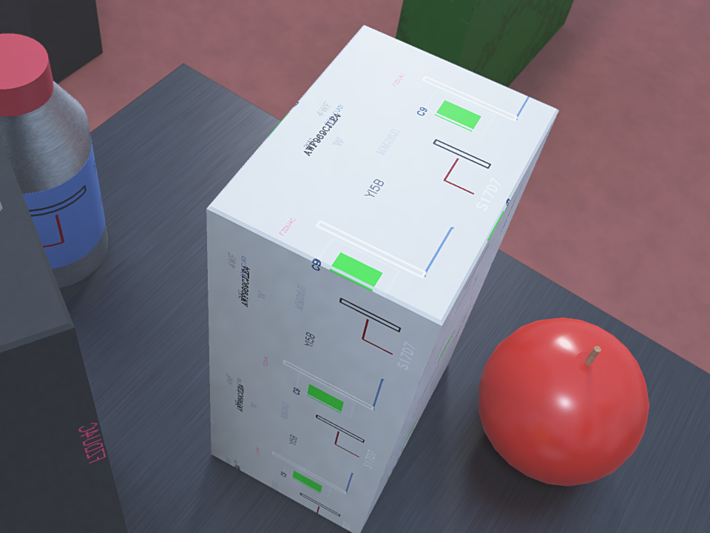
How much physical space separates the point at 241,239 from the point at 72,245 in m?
0.168

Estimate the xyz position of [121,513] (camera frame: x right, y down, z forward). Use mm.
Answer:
(-61, 65, 222)

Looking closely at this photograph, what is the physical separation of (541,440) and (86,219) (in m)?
0.206

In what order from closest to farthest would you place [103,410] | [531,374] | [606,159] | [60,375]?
[60,375] < [531,374] < [103,410] < [606,159]

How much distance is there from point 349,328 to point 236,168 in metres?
0.227

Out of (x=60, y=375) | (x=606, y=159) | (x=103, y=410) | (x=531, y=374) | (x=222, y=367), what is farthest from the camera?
(x=606, y=159)

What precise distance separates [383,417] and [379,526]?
99 mm

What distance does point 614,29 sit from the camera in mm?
1922

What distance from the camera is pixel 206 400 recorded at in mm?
356

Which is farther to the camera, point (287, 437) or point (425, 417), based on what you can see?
point (425, 417)

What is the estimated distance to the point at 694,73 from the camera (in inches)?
73.34

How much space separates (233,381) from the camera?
0.931 feet

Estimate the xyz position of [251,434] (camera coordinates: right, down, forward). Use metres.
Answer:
(-0.038, 0.061, 0.308)

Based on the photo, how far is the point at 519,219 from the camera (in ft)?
5.064

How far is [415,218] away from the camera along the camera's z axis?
0.224 m

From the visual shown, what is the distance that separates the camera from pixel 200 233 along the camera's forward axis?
1.336 ft

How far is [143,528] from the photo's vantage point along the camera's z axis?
0.322 m

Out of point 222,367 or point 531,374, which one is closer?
point 222,367

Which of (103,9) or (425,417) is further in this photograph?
(103,9)

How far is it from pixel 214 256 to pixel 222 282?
0.011m

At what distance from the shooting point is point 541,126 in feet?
0.826

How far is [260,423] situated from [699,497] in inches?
7.66

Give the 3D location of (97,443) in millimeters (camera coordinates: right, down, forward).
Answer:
(-57, 39, 186)
